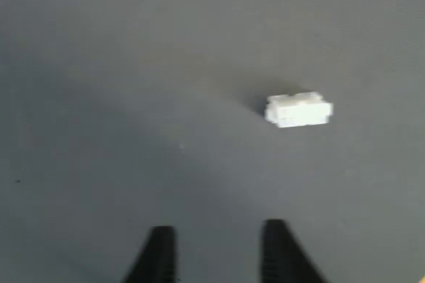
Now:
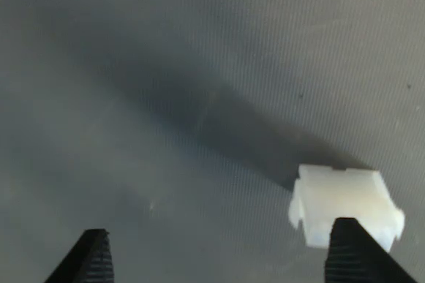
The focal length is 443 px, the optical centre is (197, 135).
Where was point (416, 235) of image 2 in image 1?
[349, 132]
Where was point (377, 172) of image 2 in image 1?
[313, 91]
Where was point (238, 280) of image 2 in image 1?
[246, 194]
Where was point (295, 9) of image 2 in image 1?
[247, 2]
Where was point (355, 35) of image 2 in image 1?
[281, 11]
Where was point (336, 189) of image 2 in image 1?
[291, 100]
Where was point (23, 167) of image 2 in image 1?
[96, 132]
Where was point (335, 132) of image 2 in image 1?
[284, 71]
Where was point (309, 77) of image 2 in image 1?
[262, 39]
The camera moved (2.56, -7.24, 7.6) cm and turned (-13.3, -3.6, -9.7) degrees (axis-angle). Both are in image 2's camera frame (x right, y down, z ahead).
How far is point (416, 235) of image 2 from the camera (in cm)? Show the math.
Match in image 1: (349, 132)
Lens distortion: small
Without the rotation = (349, 132) rotated by (13.3, 3.6, 9.7) degrees = (392, 56)
Disparity in y = 56 - 235 = -179 px
Pixels from centre = 56 - 135 = -79 px
Depth = (focal length * move down - pixels from centre * move ahead) / disparity = (443 * (-7.24) - (-79) * 7.6) / (-179) = (-3207.32 - (-600.4)) / (-179) = -2606.92 / (-179) = 14.6 cm
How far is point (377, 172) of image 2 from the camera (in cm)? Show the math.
Match in image 1: (313, 91)
Lens distortion: small
Without the rotation = (313, 91) rotated by (13.3, 3.6, 9.7) degrees = (365, 6)
Disparity in y = 6 - 172 = -166 px
Pixels from centre = 6 - 135 = -129 px
Depth = (focal length * move down - pixels from centre * move ahead) / disparity = (443 * (-7.24) - (-129) * 7.6) / (-166) = (-3207.32 - (-980.4)) / (-166) = -2226.92 / (-166) = 13.4 cm
